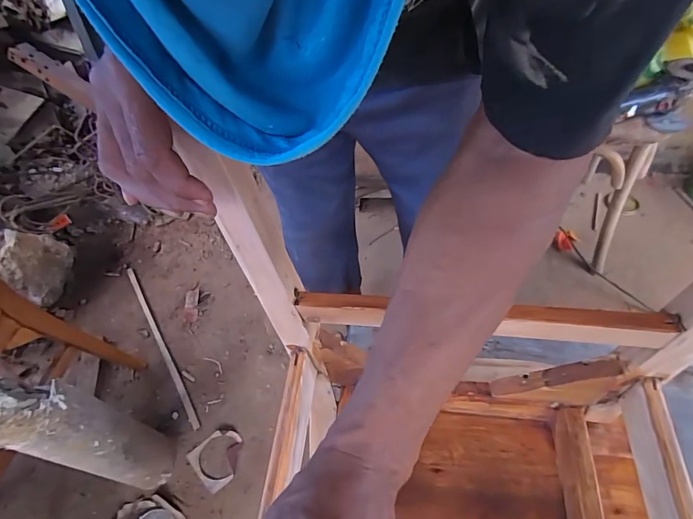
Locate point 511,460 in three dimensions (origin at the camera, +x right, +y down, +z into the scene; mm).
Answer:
(200, 245, 483)

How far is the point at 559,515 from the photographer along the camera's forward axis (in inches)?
17.61

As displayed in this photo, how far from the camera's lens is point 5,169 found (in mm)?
1414

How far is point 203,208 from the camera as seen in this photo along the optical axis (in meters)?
0.280

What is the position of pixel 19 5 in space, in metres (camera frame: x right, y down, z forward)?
(-1.270, -0.979, 1.618)

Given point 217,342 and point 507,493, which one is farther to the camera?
point 217,342

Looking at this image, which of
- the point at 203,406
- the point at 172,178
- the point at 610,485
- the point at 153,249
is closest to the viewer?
the point at 172,178

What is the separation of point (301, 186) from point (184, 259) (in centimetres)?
91.7

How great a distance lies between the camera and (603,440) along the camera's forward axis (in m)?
0.495

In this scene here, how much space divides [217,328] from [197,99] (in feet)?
3.508

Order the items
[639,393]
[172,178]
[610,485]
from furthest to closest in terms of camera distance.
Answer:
[610,485], [639,393], [172,178]

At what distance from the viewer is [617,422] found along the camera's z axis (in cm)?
49.2

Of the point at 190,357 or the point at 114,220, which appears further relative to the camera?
the point at 114,220

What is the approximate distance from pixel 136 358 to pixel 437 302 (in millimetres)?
1140

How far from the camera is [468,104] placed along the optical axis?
503mm

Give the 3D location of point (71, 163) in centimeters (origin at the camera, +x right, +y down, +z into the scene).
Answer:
(-100.0, -34.5, 149.2)

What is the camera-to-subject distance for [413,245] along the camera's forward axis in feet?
0.952

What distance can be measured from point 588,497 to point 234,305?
3.359 feet

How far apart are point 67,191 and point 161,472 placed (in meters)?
1.038

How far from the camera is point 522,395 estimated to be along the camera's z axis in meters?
0.471

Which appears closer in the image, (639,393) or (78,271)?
(639,393)

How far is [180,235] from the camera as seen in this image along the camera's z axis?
144.8 centimetres

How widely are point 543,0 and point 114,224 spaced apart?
1.639 metres
